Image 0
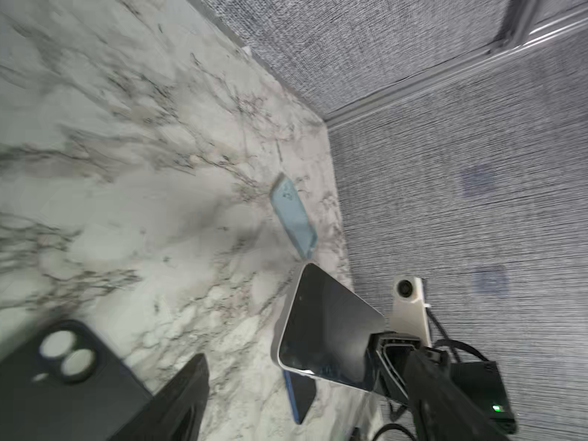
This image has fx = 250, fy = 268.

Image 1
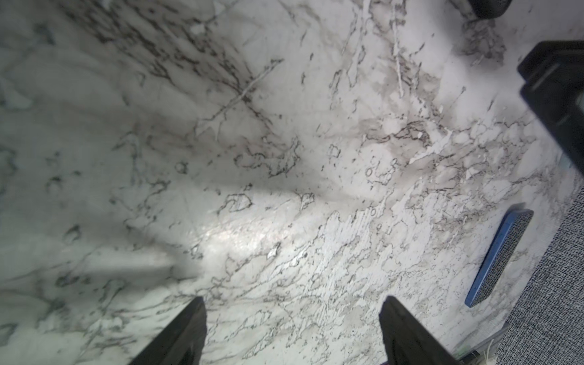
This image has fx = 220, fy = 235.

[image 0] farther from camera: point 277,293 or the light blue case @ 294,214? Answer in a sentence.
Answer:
I think the light blue case @ 294,214.
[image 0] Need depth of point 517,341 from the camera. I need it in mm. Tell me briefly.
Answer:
Somewhere near 555 millimeters.
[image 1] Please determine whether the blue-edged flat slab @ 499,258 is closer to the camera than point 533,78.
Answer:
no
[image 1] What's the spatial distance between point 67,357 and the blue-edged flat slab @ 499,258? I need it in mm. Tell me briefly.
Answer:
About 438 millimeters.
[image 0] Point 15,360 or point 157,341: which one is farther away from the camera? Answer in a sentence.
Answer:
Point 157,341 is farther.
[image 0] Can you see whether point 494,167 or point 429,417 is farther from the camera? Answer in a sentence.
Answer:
Point 494,167 is deeper.
